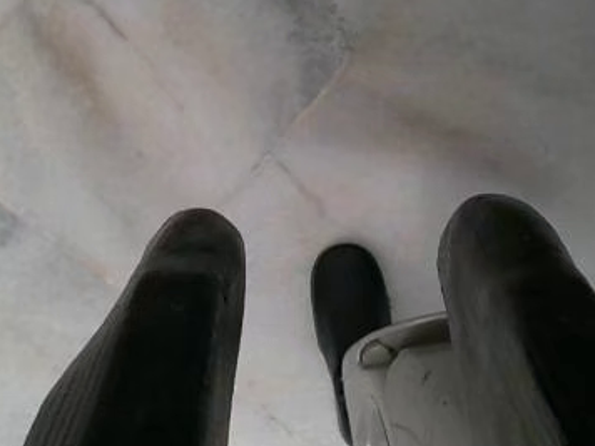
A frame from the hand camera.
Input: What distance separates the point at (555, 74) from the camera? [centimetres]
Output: 63.3 cm.
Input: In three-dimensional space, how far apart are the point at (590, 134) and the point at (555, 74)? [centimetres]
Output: 6.5 cm.
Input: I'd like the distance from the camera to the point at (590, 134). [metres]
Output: 0.634 m.
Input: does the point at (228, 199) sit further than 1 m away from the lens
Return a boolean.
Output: False
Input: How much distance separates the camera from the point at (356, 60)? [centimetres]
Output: 63.7 cm.
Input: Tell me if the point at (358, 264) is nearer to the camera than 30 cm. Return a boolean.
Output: False
